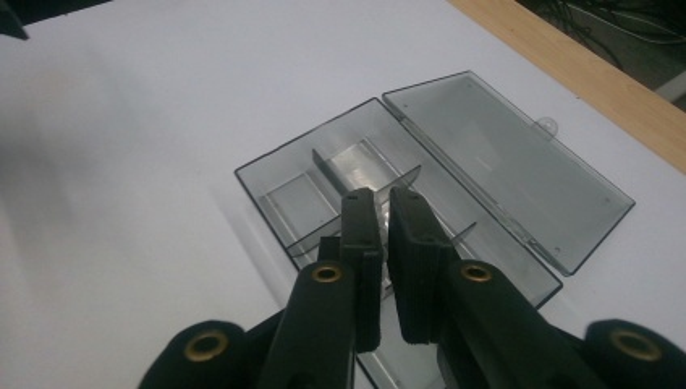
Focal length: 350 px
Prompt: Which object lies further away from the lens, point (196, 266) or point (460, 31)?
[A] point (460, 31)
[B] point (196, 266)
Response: A

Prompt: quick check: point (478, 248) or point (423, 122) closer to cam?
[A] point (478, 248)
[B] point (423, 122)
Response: A

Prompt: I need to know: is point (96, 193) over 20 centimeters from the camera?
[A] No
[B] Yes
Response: B

